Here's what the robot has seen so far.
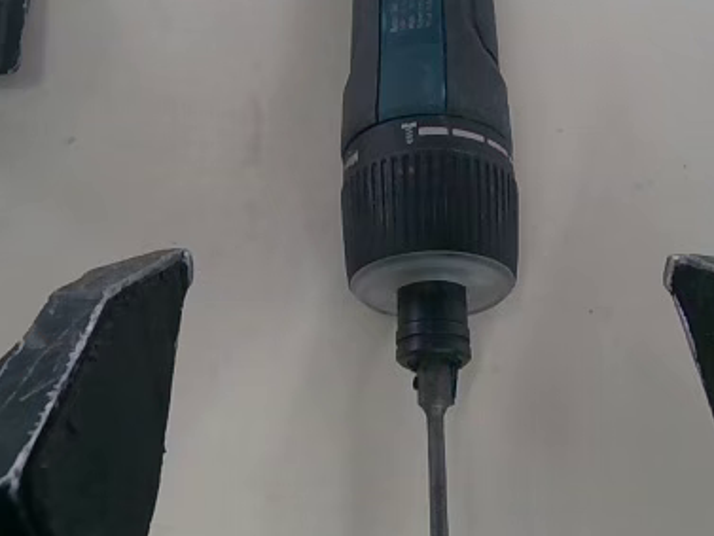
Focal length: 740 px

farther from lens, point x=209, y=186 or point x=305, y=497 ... point x=209, y=186
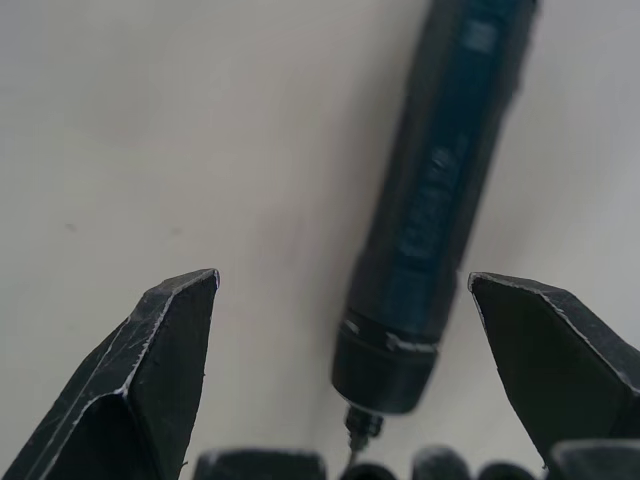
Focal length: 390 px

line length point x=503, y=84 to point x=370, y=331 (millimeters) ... 91
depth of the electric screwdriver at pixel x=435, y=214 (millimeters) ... 122
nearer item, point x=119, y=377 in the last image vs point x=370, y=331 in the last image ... point x=119, y=377 in the last image
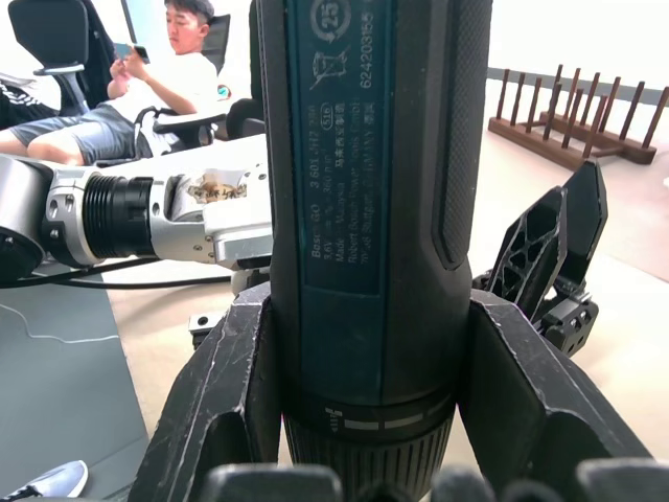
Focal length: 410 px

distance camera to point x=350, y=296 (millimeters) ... 67
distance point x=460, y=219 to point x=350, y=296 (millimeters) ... 22
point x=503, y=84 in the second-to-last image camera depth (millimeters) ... 125
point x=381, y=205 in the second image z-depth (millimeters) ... 130
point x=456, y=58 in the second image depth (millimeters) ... 120
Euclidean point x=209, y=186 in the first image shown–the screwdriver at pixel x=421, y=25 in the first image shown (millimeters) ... 61
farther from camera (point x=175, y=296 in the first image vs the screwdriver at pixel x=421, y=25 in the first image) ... screwdriver at pixel x=421, y=25 in the first image
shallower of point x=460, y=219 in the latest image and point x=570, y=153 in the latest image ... point x=460, y=219 in the latest image
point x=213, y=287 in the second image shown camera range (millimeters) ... 99
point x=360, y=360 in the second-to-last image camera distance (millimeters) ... 134
